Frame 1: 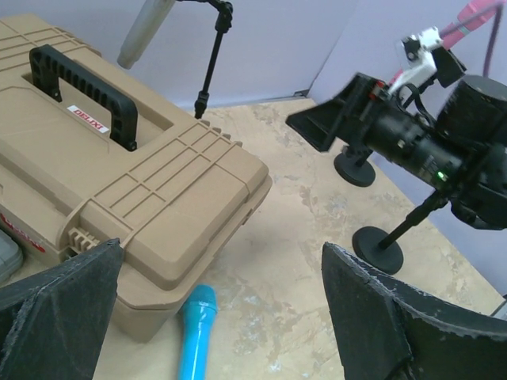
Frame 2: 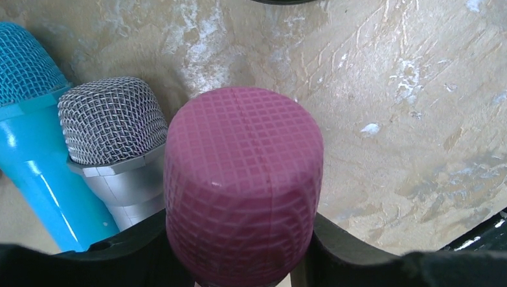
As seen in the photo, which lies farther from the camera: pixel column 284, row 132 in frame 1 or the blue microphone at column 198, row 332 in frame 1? pixel column 284, row 132 in frame 1
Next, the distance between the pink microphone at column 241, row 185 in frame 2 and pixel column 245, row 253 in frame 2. 2.1 centimetres
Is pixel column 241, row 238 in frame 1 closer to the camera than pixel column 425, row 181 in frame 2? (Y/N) N
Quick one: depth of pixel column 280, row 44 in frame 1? 84.8 centimetres
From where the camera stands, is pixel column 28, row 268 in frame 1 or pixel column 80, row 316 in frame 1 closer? pixel column 80, row 316 in frame 1
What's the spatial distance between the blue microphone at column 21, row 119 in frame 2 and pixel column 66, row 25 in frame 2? 5.6 centimetres
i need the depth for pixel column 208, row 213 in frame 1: 34.4 centimetres
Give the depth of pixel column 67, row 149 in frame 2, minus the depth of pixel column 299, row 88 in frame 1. -90.5 centimetres
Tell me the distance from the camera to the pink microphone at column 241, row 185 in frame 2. 7.3 centimetres
